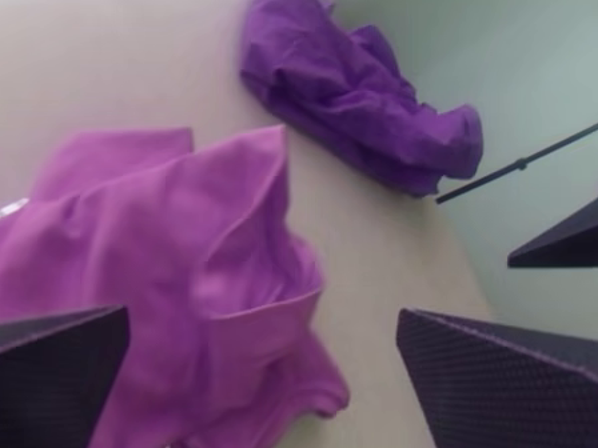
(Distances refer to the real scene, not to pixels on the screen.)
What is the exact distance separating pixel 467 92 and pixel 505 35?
0.264m

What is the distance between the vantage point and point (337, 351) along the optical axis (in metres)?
0.372

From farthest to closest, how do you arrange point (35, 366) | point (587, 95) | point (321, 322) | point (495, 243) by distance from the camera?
1. point (495, 243)
2. point (587, 95)
3. point (321, 322)
4. point (35, 366)

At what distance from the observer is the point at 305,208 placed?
40.4 cm

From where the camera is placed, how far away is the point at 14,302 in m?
0.168

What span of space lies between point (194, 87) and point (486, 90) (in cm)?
146.4

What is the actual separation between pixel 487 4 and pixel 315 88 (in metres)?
1.401

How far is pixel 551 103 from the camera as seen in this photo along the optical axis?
1.401 m

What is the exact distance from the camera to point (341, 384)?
0.294m

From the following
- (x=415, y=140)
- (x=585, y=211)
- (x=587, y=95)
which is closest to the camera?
(x=585, y=211)

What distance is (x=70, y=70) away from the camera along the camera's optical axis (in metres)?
0.275

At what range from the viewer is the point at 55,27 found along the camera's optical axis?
275mm

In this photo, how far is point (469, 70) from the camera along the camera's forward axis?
5.119 feet

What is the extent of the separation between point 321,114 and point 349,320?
0.624ft

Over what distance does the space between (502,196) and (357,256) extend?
140.5 centimetres

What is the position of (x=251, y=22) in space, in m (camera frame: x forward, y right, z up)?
(0.399, -0.042, 0.188)

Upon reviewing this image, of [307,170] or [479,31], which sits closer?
[307,170]

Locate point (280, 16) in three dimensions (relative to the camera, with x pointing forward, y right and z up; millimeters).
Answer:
(407, -15, 197)

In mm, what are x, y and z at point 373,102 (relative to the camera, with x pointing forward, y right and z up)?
(440, 74, 120)

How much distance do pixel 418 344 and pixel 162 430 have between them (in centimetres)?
15.8

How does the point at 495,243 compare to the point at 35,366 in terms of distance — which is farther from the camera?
the point at 495,243

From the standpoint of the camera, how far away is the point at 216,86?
14.81 inches

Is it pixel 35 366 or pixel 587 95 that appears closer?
pixel 35 366
